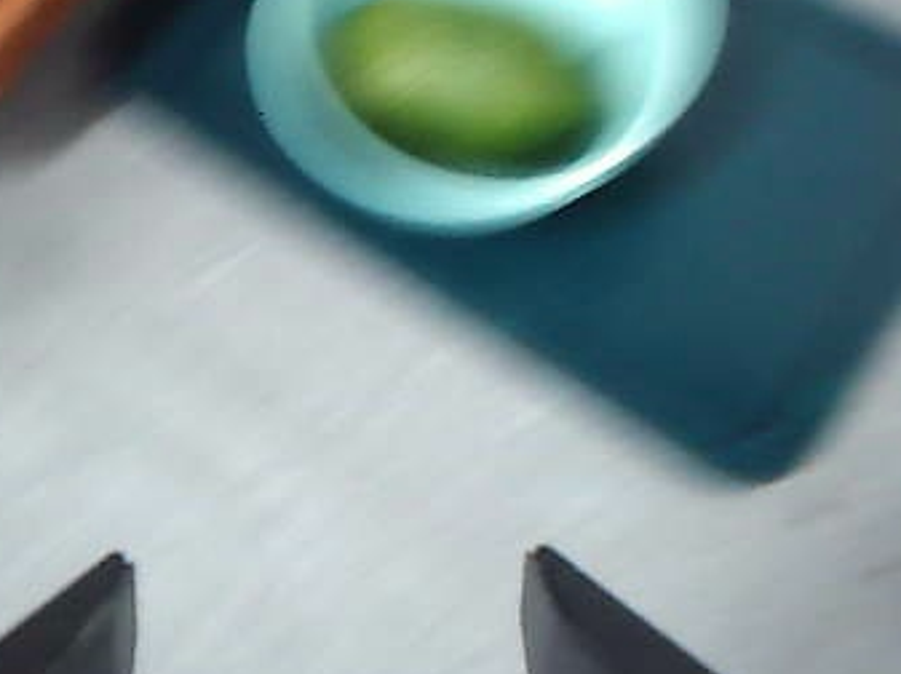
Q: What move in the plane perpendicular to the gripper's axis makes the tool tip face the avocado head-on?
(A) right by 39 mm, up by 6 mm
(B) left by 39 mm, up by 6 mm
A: A
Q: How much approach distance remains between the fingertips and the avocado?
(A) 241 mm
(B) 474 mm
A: A
